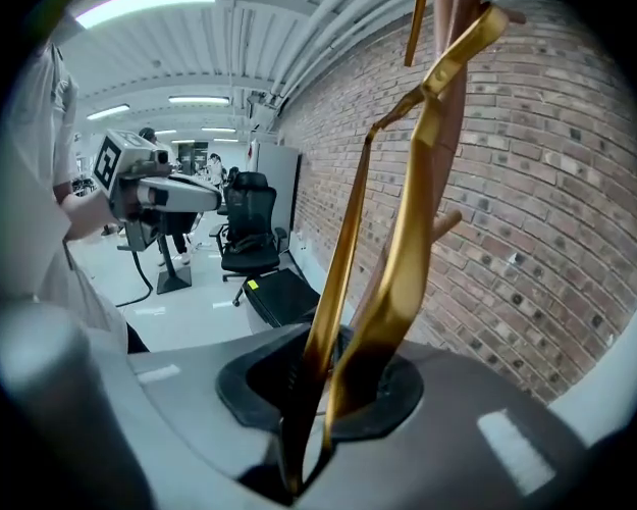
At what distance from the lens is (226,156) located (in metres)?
3.847

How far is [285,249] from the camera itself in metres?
2.263

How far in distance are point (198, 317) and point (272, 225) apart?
52.98 inches

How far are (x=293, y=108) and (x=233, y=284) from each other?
282.7cm

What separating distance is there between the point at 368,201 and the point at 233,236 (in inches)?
49.71

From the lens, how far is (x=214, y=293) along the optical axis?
137.3 cm

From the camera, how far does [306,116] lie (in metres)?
1.516

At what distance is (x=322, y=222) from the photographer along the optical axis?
1.365m

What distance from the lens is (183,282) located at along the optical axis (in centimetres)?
134.4

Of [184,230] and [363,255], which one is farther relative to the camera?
[363,255]

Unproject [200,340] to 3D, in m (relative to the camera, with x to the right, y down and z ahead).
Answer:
(-0.944, 0.678, 0.976)

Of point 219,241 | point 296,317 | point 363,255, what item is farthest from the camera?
point 219,241

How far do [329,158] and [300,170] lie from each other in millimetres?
760

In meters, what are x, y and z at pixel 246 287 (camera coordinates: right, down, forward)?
(-0.454, 0.202, 0.913)

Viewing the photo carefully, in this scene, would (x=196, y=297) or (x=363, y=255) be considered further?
(x=196, y=297)

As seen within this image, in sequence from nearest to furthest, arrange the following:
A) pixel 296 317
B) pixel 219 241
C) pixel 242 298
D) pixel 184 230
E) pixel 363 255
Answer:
pixel 184 230, pixel 296 317, pixel 363 255, pixel 219 241, pixel 242 298

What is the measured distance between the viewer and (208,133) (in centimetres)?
339.9

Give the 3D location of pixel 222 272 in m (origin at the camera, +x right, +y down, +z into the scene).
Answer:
(-1.108, 0.209, 1.628)

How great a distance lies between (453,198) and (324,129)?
129.6cm

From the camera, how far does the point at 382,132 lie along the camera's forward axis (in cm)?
66.1

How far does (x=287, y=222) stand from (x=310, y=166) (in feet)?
2.677

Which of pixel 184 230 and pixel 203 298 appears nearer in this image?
pixel 184 230

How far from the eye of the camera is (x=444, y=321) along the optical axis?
0.486 metres
